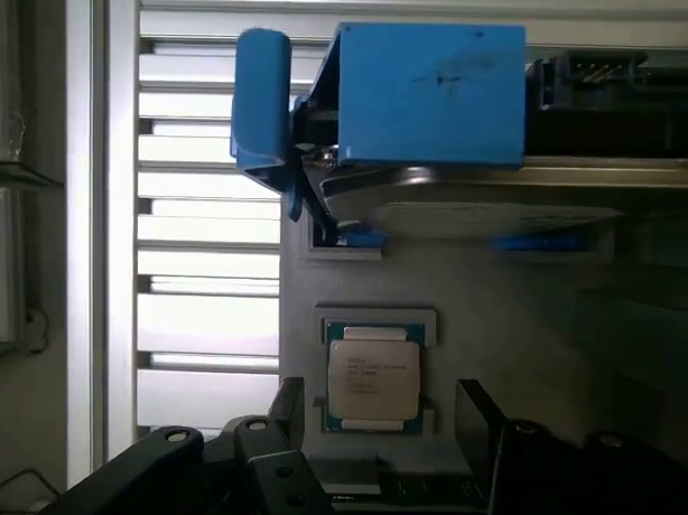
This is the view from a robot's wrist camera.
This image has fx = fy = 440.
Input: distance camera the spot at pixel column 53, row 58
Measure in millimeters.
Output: 1035 millimeters
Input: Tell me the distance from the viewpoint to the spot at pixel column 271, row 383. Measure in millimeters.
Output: 225 millimeters
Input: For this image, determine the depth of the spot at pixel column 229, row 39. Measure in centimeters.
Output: 22.2 centimeters
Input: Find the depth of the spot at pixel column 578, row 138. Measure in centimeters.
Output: 6.6 centimeters
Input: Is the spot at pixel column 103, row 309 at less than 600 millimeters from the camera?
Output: yep
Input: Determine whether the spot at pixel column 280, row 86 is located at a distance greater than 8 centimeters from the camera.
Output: nope
